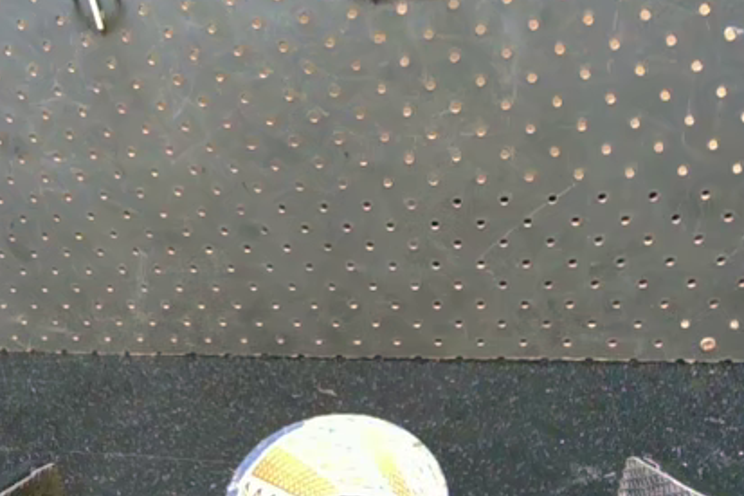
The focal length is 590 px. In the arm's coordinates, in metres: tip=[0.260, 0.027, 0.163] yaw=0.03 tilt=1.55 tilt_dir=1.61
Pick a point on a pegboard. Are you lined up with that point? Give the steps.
Pegboard: at (564, 159)
Going straight down, the gripper lands: below the image
Error right in the image ≈ 0.108 m
Error up in the image ≈ 0.231 m
Image right, in the arm's axes = (cos(yaw), sin(yaw)) = (cos(0.03), sin(0.03)) = (1.000, 0.030)
Image up, in the arm's axes = (-sin(yaw), cos(yaw)) = (-0.030, 1.000)
Move = error right × image right + error up × image up = 0.108 × (1.000, 0.030) + 0.231 × (-0.030, 1.000) = (0.101, 0.234) m
New position = tip + move = (0.260, 0.027) + (0.101, 0.234) = (0.361, 0.261) m
Distance to move = √(0.101² + 0.234²) = 0.255 m
Lined up (within 0.02 m)? 0.255 ≥ 0.02, so no
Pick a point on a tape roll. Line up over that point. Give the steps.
Tape roll: at (339, 460)
Going straight down, the gripper lands: below the image
Error right in the image ≈ -0.017 m
Error up in the image ≈ 0.128 m
Image right, in the arm's axes = (cos(yaw), sin(yaw)) = (cos(0.03), sin(0.03)) = (1.000, 0.030)
Image up, in the arm's axes = (-sin(yaw), cos(yaw)) = (-0.030, 1.000)
Move = error right × image right + error up × image up = -0.017 × (1.000, 0.030) + 0.128 × (-0.030, 1.000) = (-0.021, 0.127) m
New position = tip + move = (0.260, 0.027) + (-0.021, 0.127) = (0.239, 0.154) m
Distance to move = √((-0.021)² + 0.127²) = 0.129 m
Lined up before the move (within 0.02 m)? 0.129 ≥ 0.02, so no
